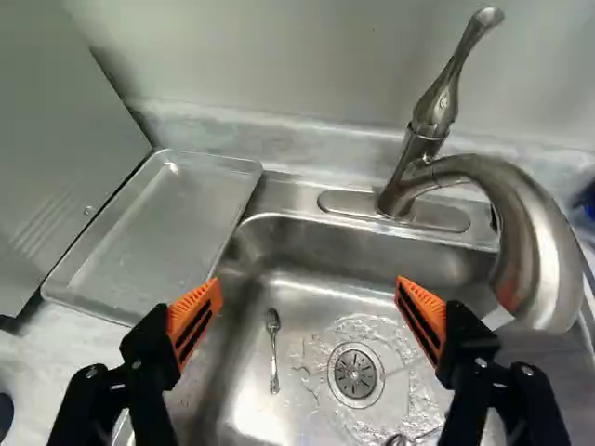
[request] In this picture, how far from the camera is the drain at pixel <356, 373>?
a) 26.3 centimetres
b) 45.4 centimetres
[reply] b
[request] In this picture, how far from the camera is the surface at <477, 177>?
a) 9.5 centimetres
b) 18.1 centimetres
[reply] b
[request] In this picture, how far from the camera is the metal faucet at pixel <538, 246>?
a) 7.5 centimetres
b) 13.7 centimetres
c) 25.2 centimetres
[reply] b
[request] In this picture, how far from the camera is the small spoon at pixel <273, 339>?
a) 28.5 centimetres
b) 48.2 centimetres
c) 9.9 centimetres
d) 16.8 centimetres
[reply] b
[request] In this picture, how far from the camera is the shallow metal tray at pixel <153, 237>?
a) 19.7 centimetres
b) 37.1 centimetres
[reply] b
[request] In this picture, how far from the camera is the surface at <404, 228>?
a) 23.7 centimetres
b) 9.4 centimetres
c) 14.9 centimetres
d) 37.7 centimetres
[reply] d
